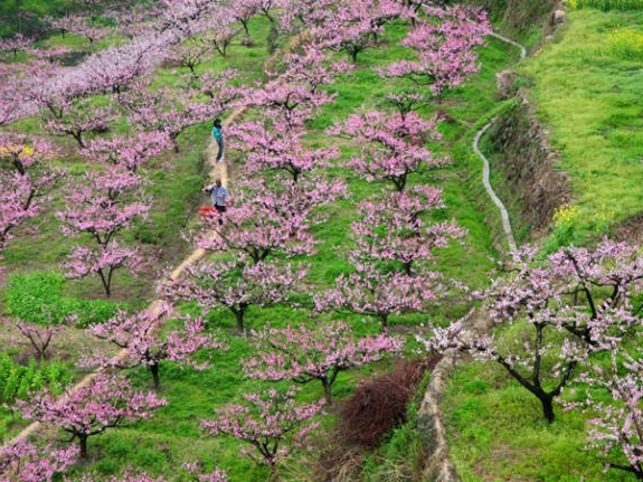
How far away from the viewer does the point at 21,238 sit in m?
33.0

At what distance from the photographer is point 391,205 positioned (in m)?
28.4

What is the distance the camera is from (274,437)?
17.9 m

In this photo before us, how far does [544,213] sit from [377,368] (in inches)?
361

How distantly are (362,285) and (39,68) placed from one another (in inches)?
2066

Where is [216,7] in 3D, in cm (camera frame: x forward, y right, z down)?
(6520, -1105, -2461)

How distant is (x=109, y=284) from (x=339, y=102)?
64.6 ft

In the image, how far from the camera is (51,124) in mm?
42419

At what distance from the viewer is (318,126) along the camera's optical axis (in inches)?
1493

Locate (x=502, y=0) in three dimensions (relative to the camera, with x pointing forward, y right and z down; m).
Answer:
(50.24, 14.92, -19.80)

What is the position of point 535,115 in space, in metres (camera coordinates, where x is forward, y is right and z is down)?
(28.99, 10.17, -5.96)

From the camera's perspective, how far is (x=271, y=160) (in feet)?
103

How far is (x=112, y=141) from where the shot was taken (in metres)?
39.1

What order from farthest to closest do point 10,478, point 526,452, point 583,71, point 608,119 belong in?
1. point 583,71
2. point 608,119
3. point 10,478
4. point 526,452

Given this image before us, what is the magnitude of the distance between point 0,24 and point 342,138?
54.1 metres

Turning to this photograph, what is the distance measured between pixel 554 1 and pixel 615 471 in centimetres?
3922

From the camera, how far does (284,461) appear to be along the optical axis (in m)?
17.4

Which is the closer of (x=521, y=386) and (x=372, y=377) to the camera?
(x=521, y=386)

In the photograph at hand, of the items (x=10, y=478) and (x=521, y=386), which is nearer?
(x=521, y=386)

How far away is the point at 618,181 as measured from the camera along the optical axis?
74.7 feet

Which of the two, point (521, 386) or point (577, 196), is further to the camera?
point (577, 196)

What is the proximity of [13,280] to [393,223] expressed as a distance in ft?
57.2

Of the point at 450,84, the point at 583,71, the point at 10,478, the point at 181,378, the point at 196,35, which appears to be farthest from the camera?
the point at 196,35
